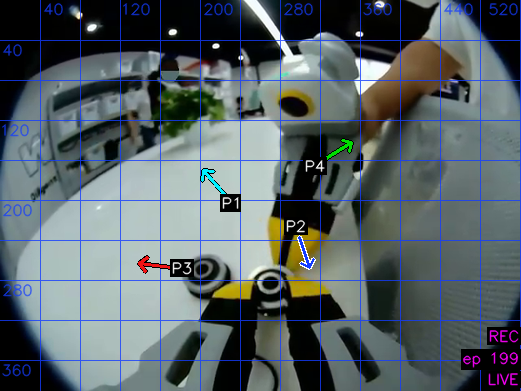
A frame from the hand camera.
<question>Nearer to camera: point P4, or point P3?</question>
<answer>Point P4.</answer>
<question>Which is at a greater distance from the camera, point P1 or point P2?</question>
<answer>Point P1.</answer>
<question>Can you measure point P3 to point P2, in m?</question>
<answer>0.202 m.</answer>
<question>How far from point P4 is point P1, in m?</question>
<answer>0.369 m.</answer>
